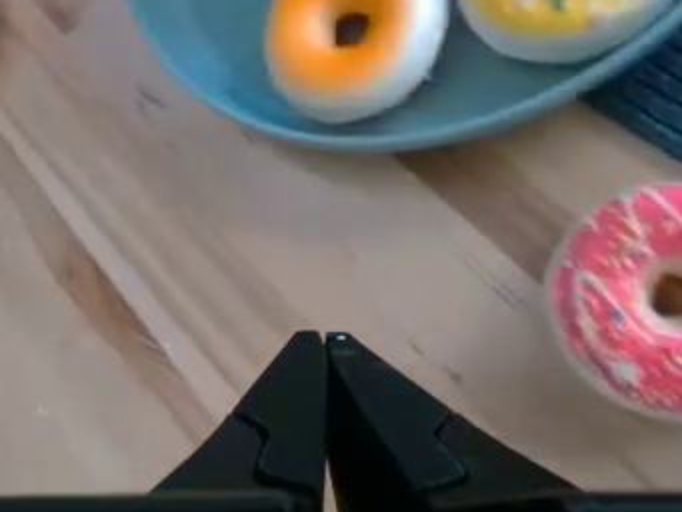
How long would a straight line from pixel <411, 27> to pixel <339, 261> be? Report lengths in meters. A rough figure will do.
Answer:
approx 0.06 m
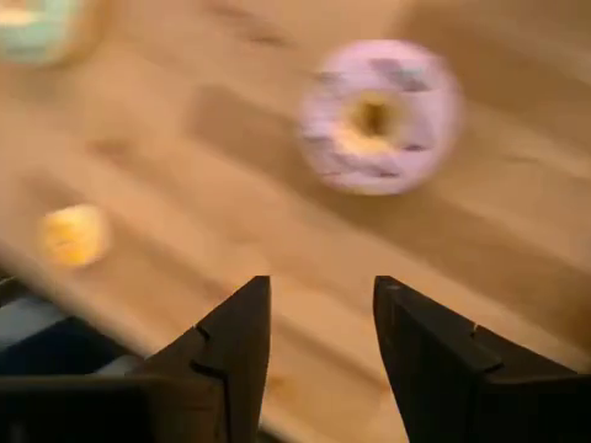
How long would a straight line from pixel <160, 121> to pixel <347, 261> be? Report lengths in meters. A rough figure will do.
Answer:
approx 0.16 m
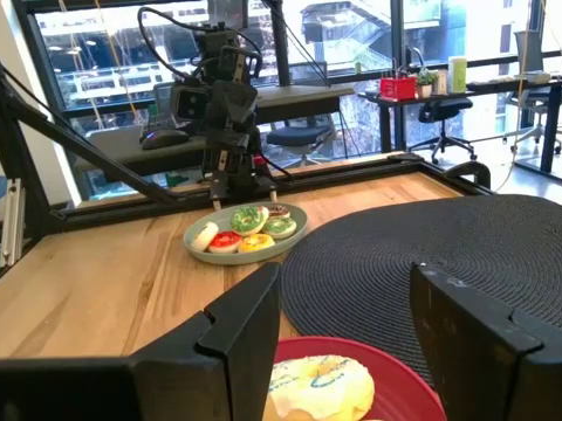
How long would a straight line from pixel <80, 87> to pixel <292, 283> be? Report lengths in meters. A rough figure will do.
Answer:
approx 3.77 m
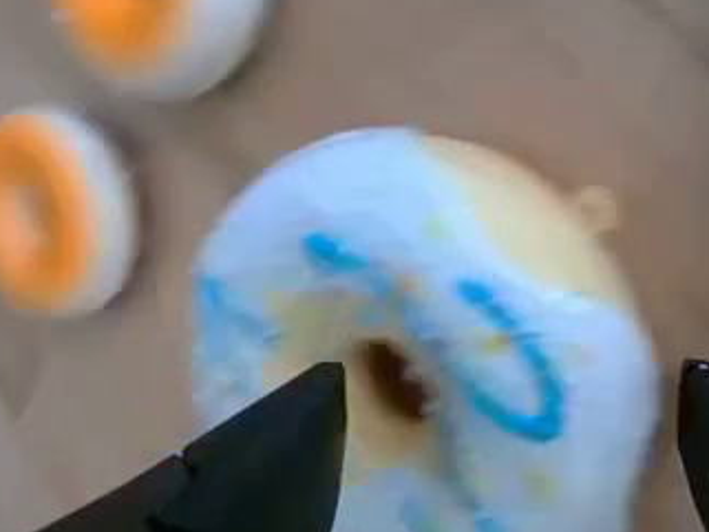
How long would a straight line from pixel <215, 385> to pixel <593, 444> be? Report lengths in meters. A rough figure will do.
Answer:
approx 0.07 m
